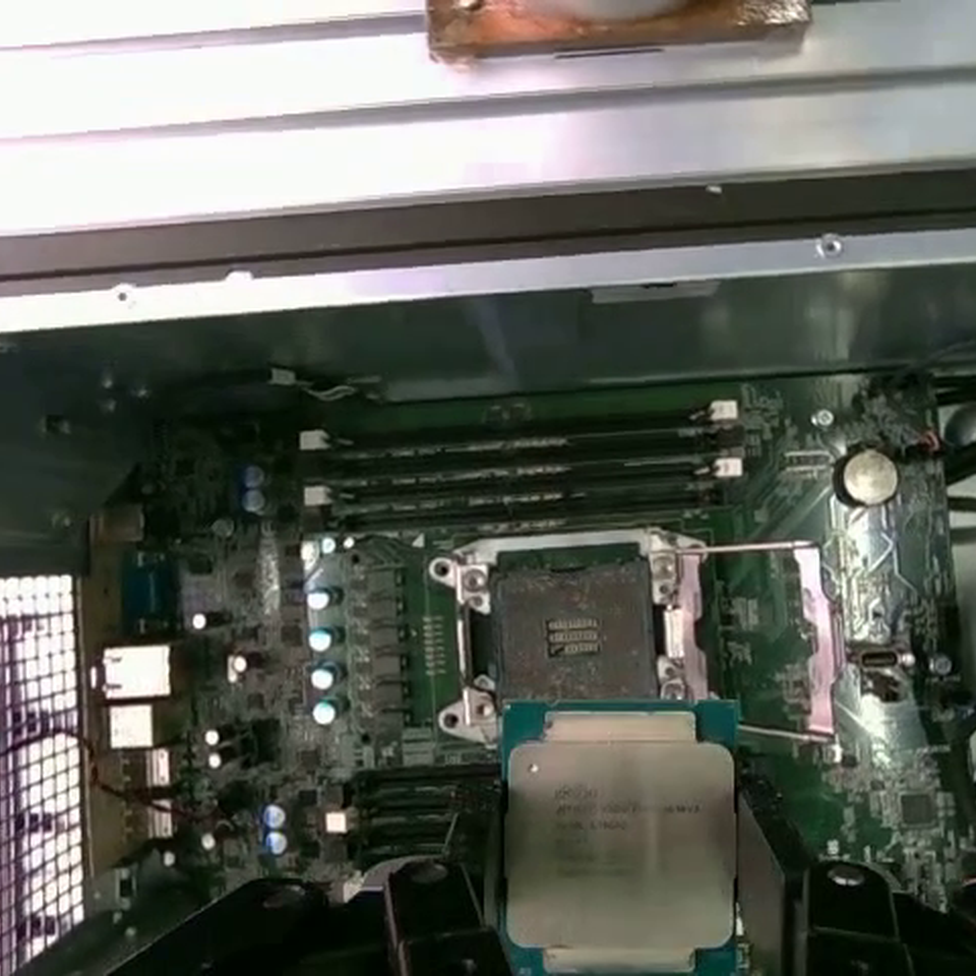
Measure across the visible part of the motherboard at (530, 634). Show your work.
Actual size ≈ 30.1 cm
Edge pixels: (131, 628), (950, 642)
Size in pixels = √((950 − 131)² + (642 − 628)²) = 819 px
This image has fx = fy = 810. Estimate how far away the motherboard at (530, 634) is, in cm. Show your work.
Depth = focal length × actual size / size in pixels = 810 × 30.1 / 819 = 29.8 cm
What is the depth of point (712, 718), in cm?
15.8
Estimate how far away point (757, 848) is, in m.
0.13
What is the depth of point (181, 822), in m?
0.29
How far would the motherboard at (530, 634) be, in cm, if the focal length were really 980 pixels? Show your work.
Depth = focal length × actual size / size in pixels = 980 × 30.1 / 819 = 36.0 cm
